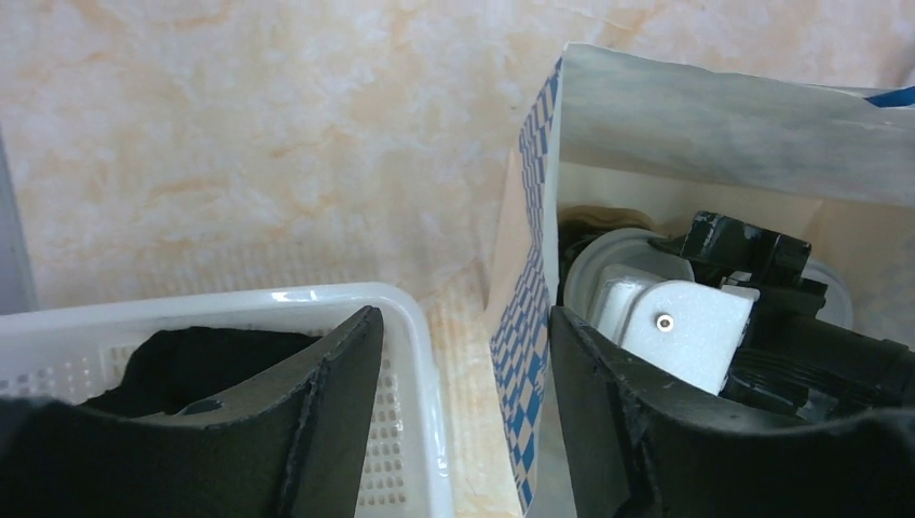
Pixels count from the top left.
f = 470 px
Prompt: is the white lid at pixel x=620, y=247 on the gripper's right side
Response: yep

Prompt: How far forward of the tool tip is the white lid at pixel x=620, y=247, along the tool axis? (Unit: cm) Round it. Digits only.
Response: 12

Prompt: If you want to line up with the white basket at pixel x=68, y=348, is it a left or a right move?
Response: left

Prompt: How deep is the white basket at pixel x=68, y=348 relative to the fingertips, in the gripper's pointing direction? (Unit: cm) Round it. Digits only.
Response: 11

